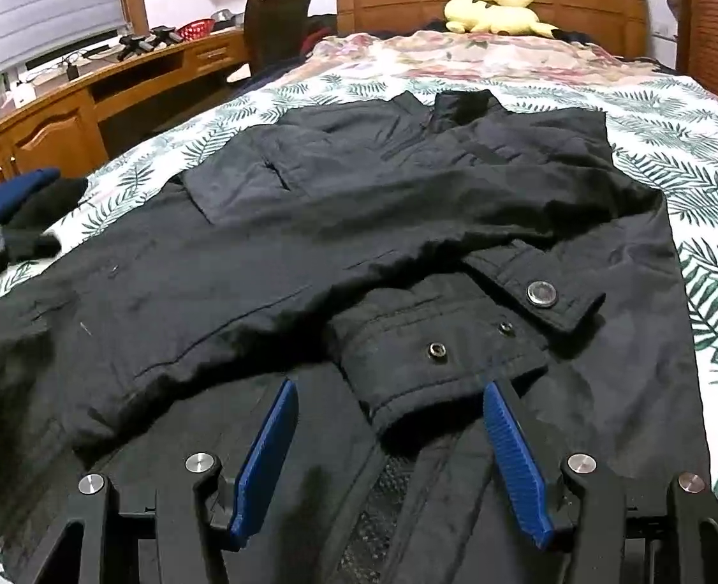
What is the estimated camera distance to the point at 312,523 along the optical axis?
124 mm

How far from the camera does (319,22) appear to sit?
1.543 m

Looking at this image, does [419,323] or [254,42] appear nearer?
[419,323]

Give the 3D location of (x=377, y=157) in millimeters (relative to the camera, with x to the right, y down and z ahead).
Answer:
(19, -150, 430)

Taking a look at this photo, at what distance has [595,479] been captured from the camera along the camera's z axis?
6.5cm

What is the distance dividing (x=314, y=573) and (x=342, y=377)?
8.8cm

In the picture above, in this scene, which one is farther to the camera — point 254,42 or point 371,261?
point 254,42

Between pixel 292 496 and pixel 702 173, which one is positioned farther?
pixel 702 173

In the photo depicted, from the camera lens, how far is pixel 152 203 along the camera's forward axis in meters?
0.406

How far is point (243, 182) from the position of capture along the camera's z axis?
388mm

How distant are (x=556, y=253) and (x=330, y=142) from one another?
33.8 centimetres

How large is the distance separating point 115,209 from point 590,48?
1.638m

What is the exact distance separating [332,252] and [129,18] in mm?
2115

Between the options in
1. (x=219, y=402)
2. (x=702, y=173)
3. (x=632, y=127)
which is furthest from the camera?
(x=632, y=127)

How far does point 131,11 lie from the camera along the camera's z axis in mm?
1381

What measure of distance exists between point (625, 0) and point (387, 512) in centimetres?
189.0

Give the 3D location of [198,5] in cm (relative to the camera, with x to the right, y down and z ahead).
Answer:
(-94.9, -160.4, 169.6)

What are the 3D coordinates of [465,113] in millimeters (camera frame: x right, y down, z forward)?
(131, -226, 458)

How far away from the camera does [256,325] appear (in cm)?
18.4

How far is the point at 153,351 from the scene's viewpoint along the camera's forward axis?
186mm

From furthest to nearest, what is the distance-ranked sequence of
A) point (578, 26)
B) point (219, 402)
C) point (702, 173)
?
point (578, 26)
point (702, 173)
point (219, 402)

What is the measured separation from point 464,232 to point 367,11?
1.706 metres

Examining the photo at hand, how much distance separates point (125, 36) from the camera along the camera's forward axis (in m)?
1.283
